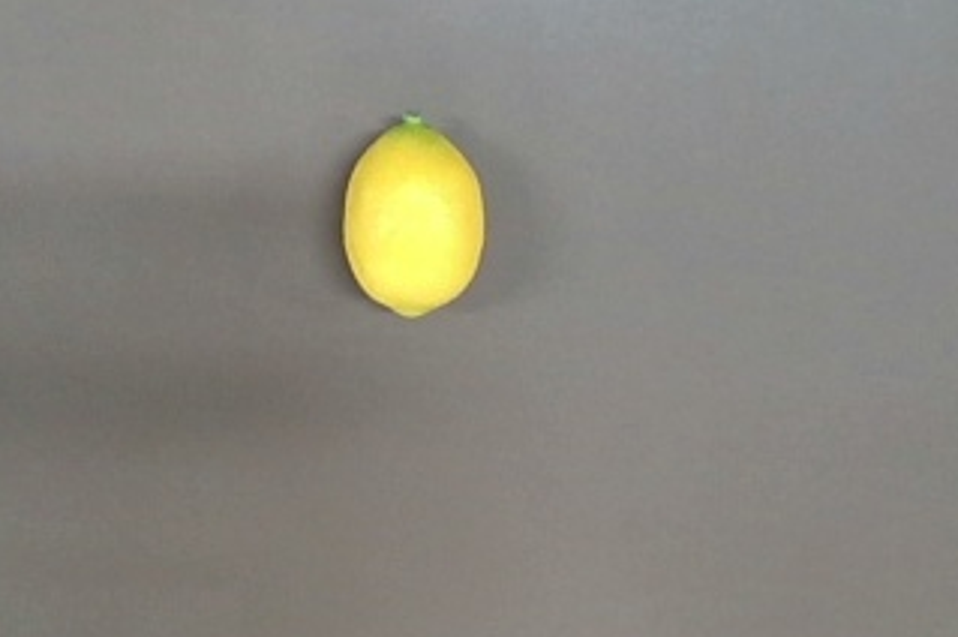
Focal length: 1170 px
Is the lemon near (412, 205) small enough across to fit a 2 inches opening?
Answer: No
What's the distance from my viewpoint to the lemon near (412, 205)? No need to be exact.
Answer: 50 centimeters
